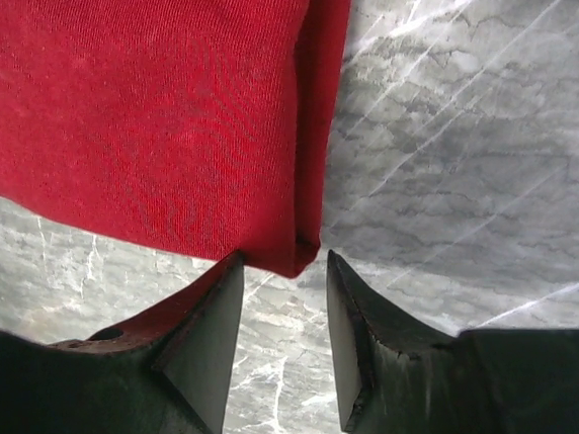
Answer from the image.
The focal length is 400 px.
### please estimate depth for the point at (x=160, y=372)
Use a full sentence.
The point at (x=160, y=372) has a depth from the camera of 2.5 in.

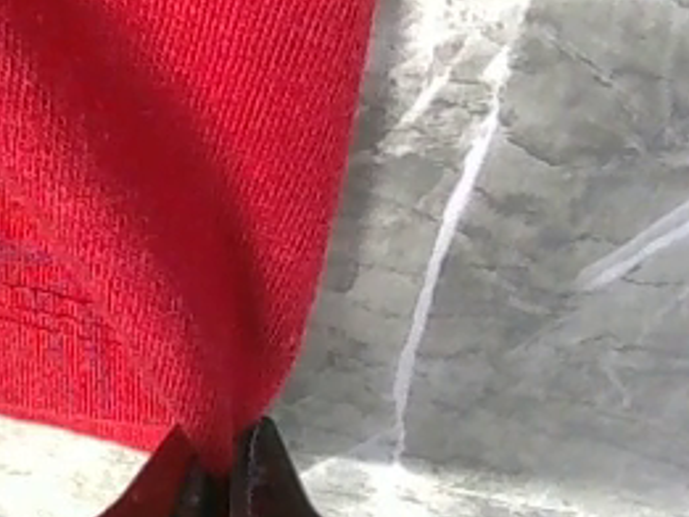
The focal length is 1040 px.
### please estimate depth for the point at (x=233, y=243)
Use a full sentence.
The point at (x=233, y=243) has a depth from the camera of 4.6 in.

